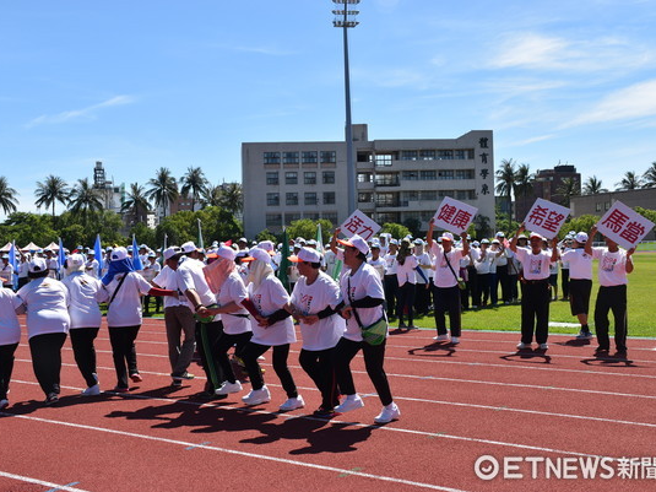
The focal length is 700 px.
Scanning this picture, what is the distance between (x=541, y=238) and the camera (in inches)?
498

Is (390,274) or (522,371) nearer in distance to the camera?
(522,371)

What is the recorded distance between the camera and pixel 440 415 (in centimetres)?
801

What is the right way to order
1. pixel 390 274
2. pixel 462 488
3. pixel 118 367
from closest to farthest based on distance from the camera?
pixel 462 488
pixel 118 367
pixel 390 274

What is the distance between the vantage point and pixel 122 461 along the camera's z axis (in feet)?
21.8

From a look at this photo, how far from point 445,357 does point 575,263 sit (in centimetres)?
368

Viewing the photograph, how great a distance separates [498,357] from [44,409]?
7.17 m

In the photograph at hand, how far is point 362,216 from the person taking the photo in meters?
16.5

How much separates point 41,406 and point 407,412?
4.81 m

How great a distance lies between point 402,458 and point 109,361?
26.6 feet

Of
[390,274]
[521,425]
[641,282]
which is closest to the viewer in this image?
[521,425]

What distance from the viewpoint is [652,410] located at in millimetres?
8014

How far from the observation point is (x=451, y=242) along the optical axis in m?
13.8

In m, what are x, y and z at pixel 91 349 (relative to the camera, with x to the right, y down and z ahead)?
(-3.30, 1.44, 9.81)

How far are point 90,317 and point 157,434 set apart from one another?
2741mm

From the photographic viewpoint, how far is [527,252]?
12.6 metres

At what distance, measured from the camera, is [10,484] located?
6.14 m

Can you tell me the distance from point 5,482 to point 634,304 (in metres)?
17.3

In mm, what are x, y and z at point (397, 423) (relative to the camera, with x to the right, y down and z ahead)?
(763, 1940, 7662)

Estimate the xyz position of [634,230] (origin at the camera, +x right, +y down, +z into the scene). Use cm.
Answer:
(509, -26, 1165)

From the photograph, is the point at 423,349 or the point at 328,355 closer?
the point at 328,355

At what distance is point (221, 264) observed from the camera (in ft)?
29.1

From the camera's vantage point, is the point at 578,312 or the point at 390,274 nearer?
the point at 578,312
